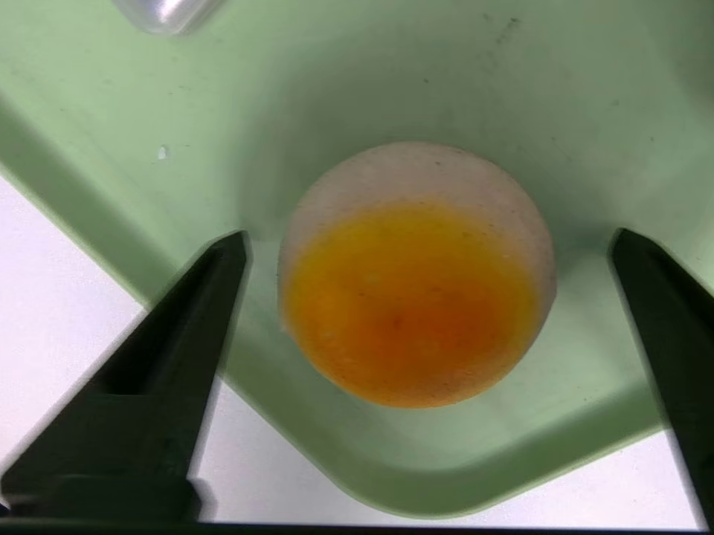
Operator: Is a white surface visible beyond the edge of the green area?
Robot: Yes, a white surface is visible beyond the green edge.
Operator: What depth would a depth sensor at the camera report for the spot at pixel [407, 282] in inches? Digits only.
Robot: 3.7
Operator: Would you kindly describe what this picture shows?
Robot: The picture shows a round, pale object with a yellow-orange area resting in a light green tray, with the dark fingers of a gripper on either side and part of a shiny, translucent item at the top.
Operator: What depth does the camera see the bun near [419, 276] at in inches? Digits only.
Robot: 3.7
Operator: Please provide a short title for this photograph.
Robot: Rounded Object on a Tray
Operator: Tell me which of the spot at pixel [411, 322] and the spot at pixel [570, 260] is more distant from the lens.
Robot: spot at pixel [570, 260]
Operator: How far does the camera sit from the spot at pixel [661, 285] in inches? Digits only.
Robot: 3.5
